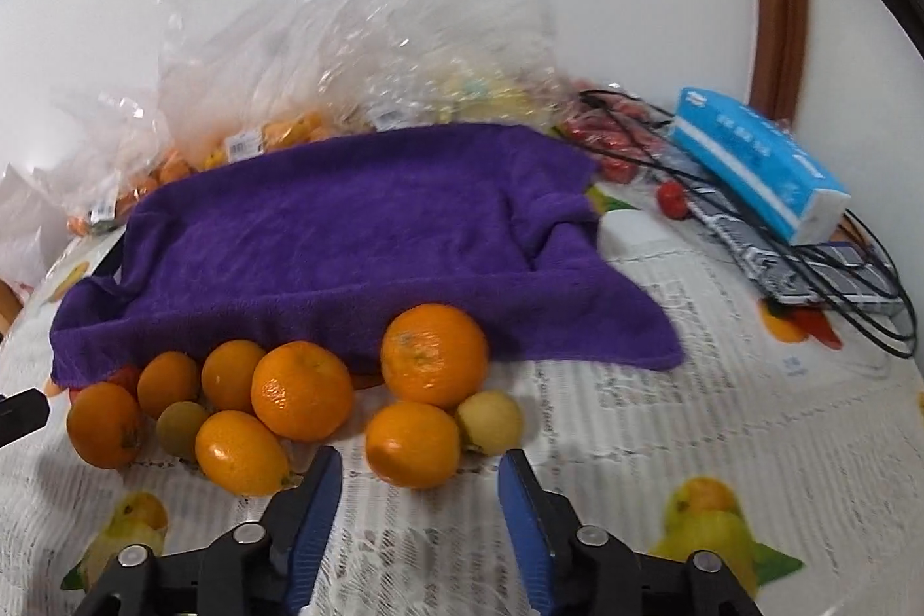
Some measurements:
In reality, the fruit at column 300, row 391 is 41 mm wide.
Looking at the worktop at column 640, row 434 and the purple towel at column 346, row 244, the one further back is the purple towel.
